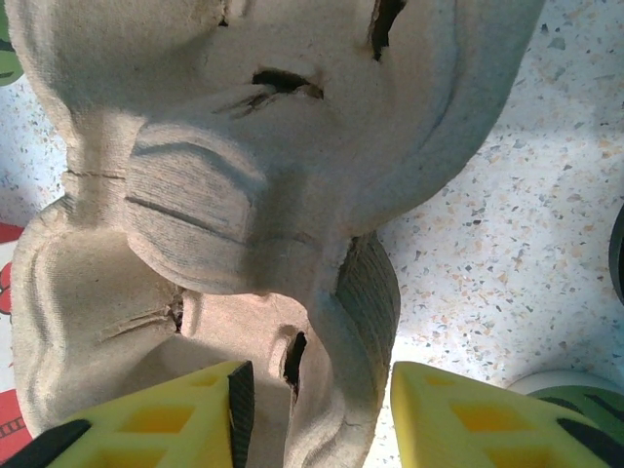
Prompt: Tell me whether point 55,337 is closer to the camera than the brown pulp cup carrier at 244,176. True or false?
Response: False.

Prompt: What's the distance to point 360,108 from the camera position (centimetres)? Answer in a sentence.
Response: The distance from the camera to point 360,108 is 10.2 cm.

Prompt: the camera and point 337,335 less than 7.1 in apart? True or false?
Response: True.

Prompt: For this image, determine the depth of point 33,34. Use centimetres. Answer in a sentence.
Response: The estimated depth of point 33,34 from the camera is 8.2 cm.

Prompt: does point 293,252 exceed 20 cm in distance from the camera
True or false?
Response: False.

